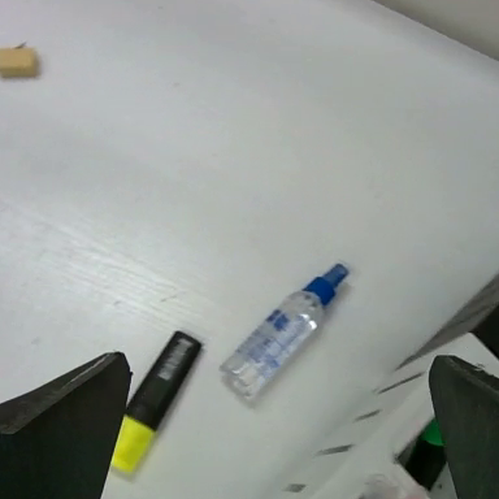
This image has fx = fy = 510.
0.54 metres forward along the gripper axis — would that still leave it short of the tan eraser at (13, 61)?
nope

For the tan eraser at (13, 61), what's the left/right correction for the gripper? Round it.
left: 0.23 metres

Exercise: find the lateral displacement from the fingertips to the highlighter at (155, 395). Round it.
left: 0.09 metres

